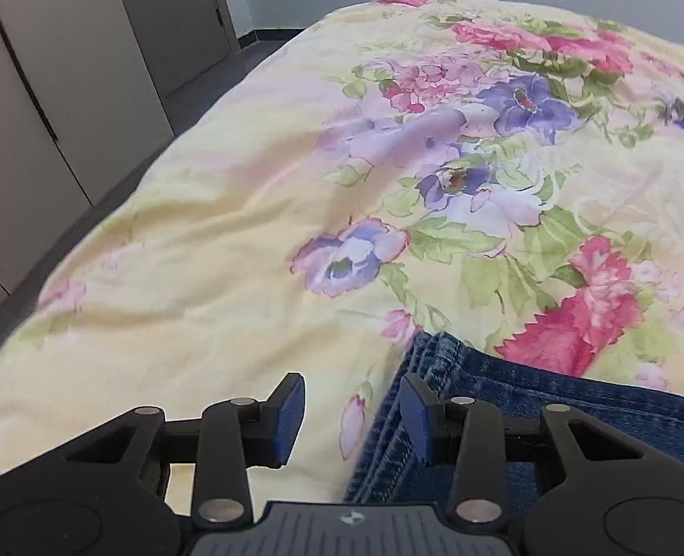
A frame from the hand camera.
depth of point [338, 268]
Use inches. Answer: 10.3 in
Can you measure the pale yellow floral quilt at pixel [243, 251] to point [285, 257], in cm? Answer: 2.8 cm
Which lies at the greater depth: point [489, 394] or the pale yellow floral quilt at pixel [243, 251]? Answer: the pale yellow floral quilt at pixel [243, 251]
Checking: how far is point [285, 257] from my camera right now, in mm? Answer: 270 mm
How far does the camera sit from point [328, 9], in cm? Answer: 194.9 cm
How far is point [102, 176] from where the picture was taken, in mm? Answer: 1334 mm
